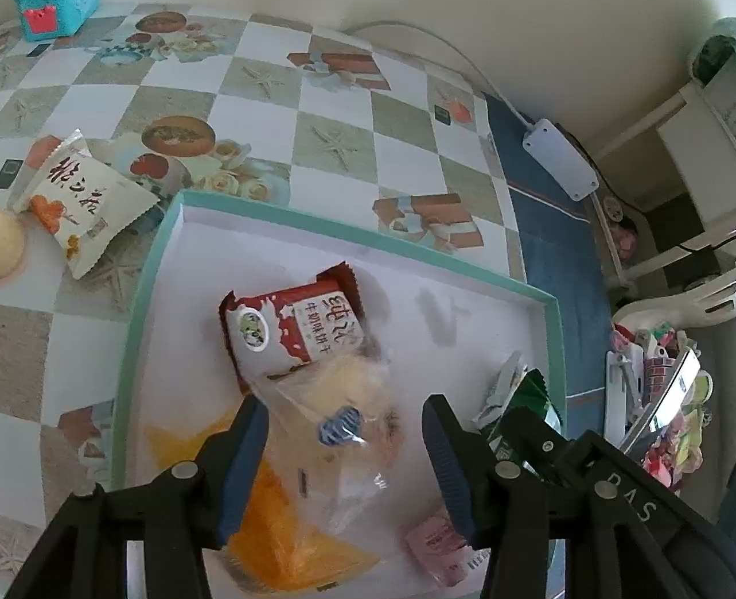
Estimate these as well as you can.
I need to know which of the spot at pixel x=164, y=498 and the orange packet near x=287, y=538 is farther from the camera. -> orange packet near x=287, y=538
How far into the scene is the red-and-white biscuit packet near x=296, y=329, counting from the camera in mm? Number only. -> 171
Which of these is closer to the viewer: the pink packet near x=436, y=547 or the spot at pixel x=68, y=469? -> spot at pixel x=68, y=469
Depth to the white snack packet near x=81, y=200, please. (Unit: mm) Number only. -> 144
What's the distance to the spot at pixel x=71, y=356 from the camera position in mm? Number only. -> 137
how far away is the pink packet near x=436, y=547 from the pale pastry near x=345, y=395
(Unit: mm) Number only. -> 113
